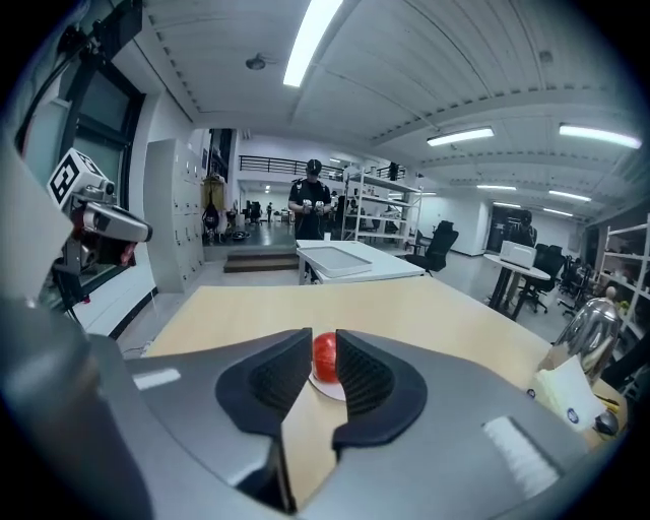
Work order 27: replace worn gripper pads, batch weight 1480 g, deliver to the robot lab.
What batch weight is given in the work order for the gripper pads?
1480 g
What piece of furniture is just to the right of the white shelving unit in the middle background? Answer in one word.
Chair
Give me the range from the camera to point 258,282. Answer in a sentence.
Point 258,282 has a depth from the camera of 6.7 feet.
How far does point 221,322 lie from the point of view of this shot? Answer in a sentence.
The distance between the lens and point 221,322 is 1.0 feet.
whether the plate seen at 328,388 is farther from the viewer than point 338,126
No
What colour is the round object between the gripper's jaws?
The round object is red.
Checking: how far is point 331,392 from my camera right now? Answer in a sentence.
Judging by eye, point 331,392 is 0.6 feet from the camera.
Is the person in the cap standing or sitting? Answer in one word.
Standing
